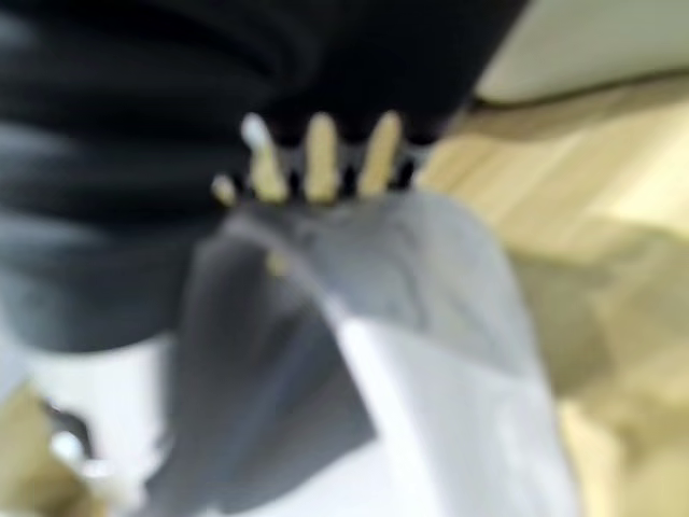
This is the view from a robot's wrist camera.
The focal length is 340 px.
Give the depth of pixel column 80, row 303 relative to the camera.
0.073 m.
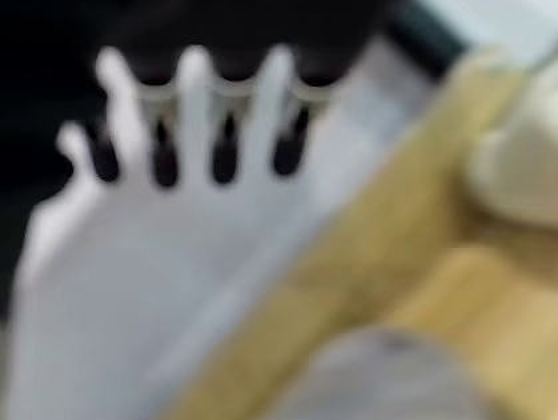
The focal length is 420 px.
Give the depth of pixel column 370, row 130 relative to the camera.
0.545 m.
